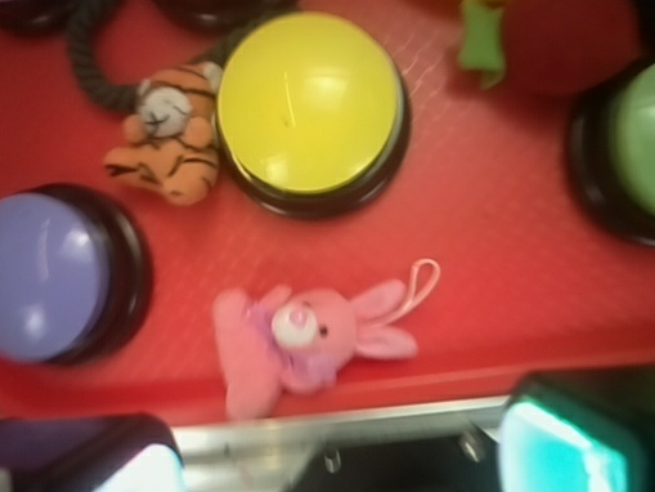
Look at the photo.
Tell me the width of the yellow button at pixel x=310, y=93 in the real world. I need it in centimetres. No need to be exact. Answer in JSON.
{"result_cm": 7}
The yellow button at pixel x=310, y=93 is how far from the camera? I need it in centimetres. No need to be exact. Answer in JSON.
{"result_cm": 16}
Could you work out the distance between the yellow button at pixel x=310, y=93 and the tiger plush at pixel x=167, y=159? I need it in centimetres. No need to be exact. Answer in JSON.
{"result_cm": 7}
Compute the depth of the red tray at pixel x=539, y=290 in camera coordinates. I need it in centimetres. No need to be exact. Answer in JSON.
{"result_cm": 20}
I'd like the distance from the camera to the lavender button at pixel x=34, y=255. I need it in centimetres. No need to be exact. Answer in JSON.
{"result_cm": 17}
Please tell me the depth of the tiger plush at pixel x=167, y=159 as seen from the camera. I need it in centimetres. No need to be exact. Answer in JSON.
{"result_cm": 18}
